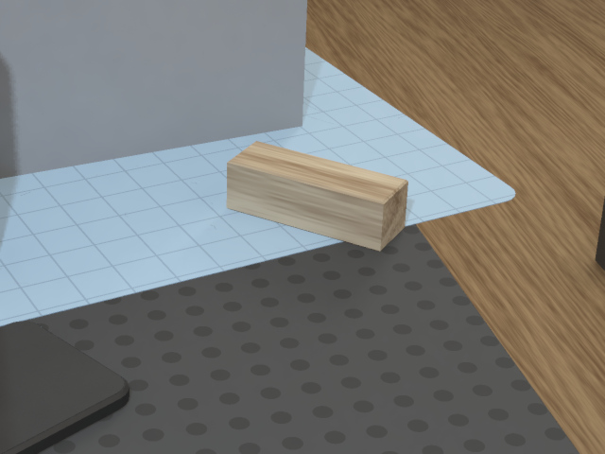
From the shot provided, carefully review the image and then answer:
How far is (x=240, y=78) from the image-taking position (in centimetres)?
79.8

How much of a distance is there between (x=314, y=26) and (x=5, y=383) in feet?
9.11

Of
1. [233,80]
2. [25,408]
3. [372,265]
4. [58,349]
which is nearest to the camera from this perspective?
[25,408]

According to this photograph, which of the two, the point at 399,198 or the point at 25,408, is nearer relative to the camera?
the point at 25,408

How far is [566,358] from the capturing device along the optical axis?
2.12 meters

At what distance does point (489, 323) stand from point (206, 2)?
1.50 m

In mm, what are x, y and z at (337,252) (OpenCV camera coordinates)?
(17, 12, 703)

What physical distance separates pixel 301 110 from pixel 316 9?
2617 mm

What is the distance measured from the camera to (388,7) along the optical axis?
3.44m

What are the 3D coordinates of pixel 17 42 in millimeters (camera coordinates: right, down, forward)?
(-144, -94, 728)

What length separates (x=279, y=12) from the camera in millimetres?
790

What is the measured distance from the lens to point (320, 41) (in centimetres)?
322.5

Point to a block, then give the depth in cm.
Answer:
[317,195], 70.6 cm

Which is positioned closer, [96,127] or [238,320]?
[238,320]

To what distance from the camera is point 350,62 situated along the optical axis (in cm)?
311.7

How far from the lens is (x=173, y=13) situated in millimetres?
761

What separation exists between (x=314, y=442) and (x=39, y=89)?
27.6 centimetres

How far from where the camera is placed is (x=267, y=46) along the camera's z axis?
796mm
